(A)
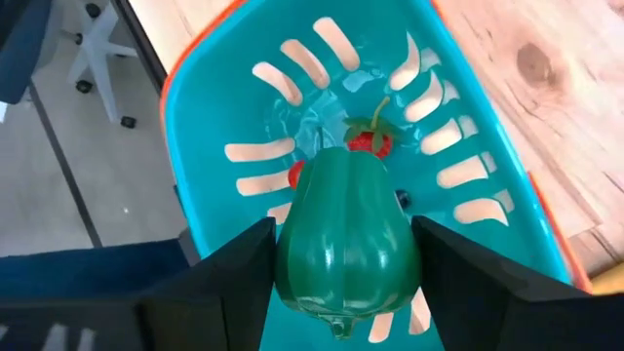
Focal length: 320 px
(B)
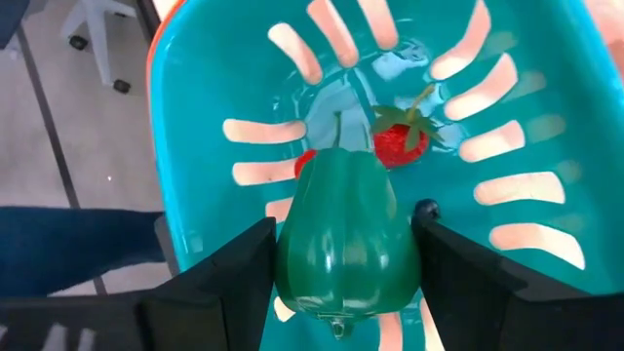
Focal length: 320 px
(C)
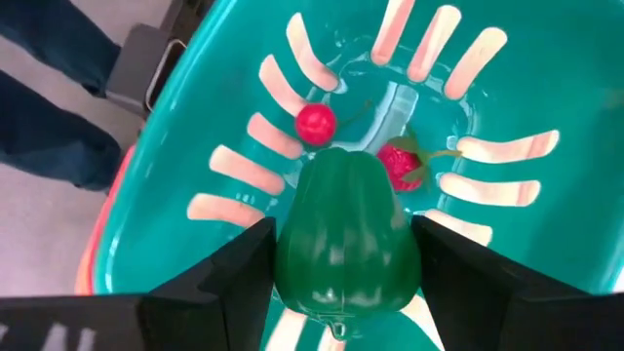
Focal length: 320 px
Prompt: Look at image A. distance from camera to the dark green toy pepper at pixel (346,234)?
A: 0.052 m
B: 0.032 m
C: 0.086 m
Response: C

